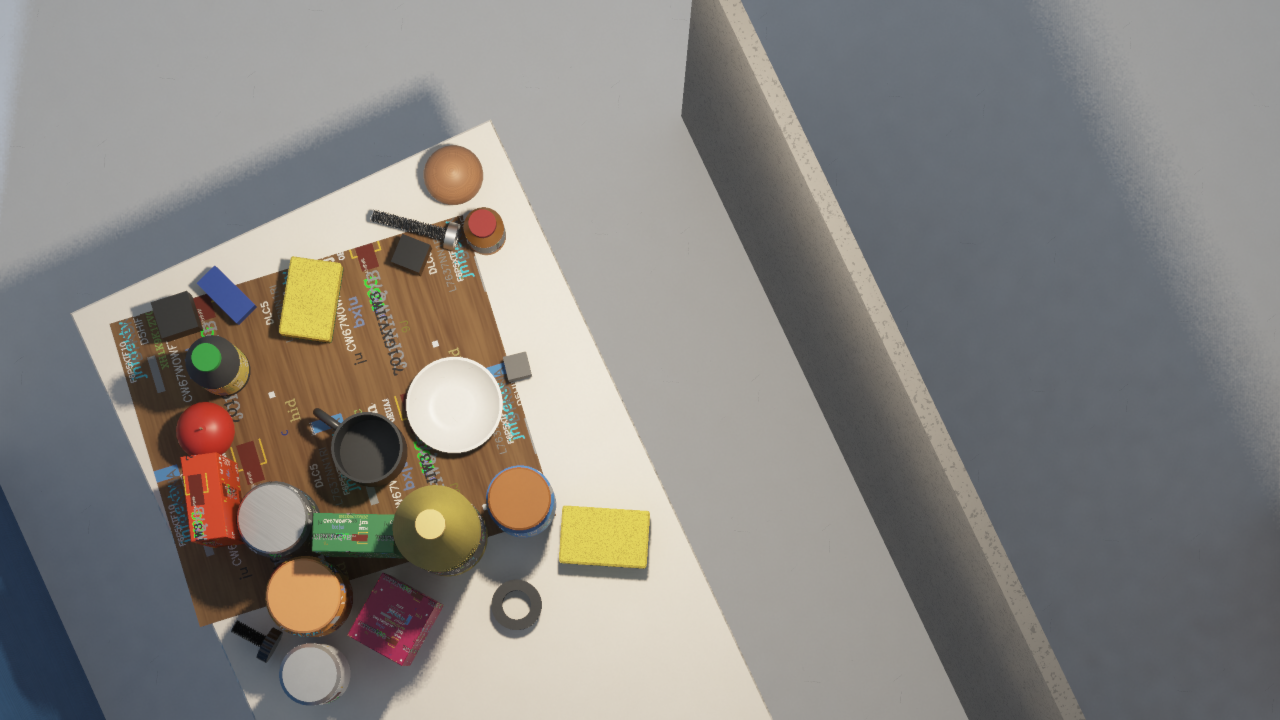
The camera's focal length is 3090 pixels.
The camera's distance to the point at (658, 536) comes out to 342 cm.
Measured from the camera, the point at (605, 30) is 412 cm away.
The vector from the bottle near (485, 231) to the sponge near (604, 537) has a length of 36 cm.
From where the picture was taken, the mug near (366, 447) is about 343 cm away.
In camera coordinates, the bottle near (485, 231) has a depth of 335 cm.
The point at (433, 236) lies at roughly 344 cm from the camera.
